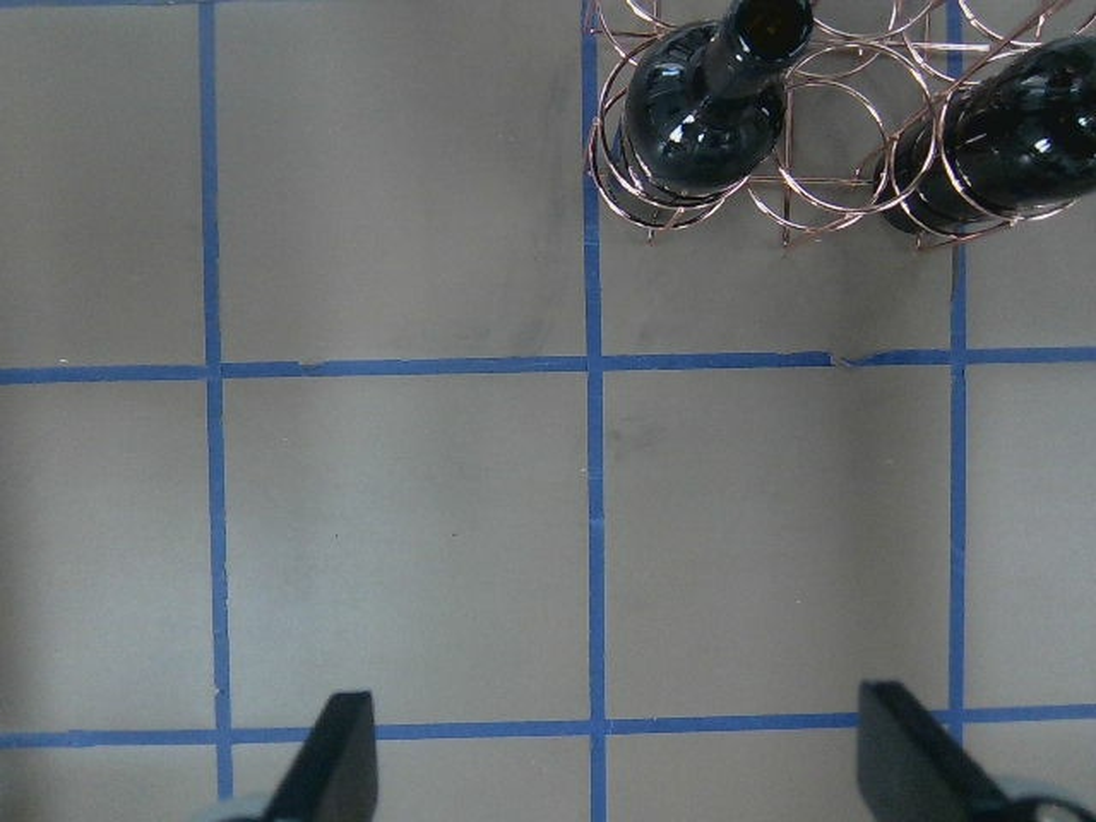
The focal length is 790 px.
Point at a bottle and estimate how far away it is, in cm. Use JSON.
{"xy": [702, 120], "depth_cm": 32.7}
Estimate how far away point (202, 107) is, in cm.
50.1
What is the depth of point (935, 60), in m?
0.510
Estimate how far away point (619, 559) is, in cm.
51.7
